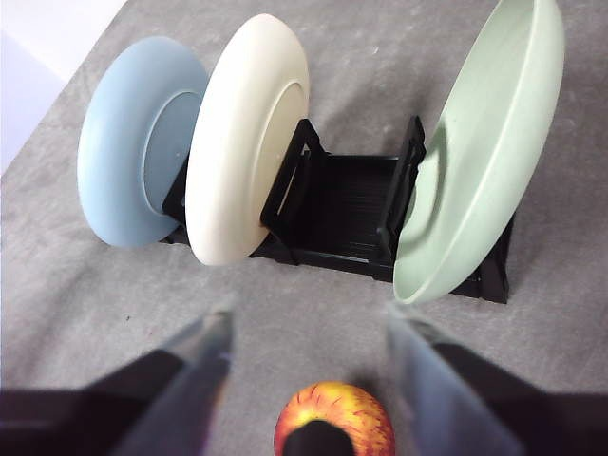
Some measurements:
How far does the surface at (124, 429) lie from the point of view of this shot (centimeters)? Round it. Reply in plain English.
In camera coordinates, the surface at (124, 429) has a depth of 7 cm.
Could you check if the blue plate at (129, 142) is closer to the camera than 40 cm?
Yes.
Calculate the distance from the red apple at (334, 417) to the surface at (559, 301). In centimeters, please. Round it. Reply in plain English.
A string stretched from the red apple at (334, 417) to the surface at (559, 301) would measure 17 cm.
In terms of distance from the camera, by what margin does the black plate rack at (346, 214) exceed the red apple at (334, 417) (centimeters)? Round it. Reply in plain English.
Along the optical axis, the black plate rack at (346, 214) lies beyond the red apple at (334, 417) by 14 cm.
